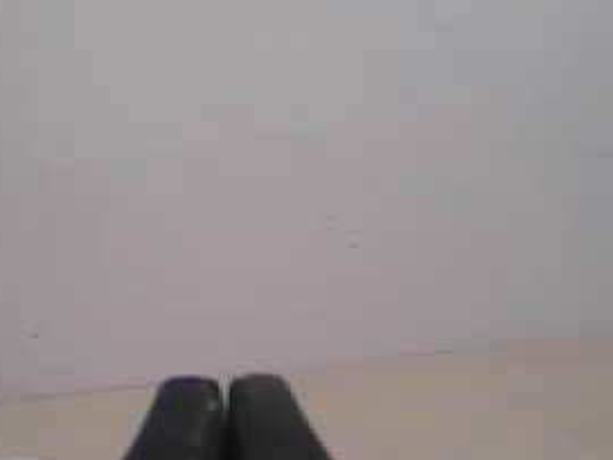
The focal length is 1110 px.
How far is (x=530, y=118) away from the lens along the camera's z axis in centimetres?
66.4

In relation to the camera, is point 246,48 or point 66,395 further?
point 66,395

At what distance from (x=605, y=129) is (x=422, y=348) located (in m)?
0.174

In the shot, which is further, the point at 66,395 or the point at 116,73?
the point at 66,395

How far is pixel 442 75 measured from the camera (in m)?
0.648

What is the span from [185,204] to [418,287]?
15.3 centimetres

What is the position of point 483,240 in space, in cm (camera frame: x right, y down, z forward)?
(10.7, 0.6, 69.0)

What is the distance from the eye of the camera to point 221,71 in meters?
0.631

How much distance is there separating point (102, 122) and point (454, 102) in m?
0.206

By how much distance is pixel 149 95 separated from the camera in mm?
632

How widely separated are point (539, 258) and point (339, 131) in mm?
150

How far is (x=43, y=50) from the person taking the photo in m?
0.615

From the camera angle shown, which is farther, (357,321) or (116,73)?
(357,321)

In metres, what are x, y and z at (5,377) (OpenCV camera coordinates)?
(-0.187, 0.092, 0.686)

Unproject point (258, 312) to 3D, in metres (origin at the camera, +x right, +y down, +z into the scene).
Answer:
(-0.030, 0.051, 0.691)

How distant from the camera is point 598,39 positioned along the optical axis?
25.63 inches

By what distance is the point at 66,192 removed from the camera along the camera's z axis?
647mm

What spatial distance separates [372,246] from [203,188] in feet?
0.361

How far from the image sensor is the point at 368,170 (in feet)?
2.180

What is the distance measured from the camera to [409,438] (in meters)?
0.619

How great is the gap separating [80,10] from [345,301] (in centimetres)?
24.0
